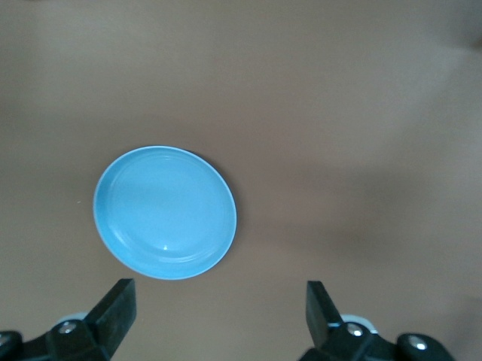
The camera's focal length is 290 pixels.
Am I, at my fingertips, closer than 40 cm to the blue plate located at <164, 208>? Yes or no?
yes

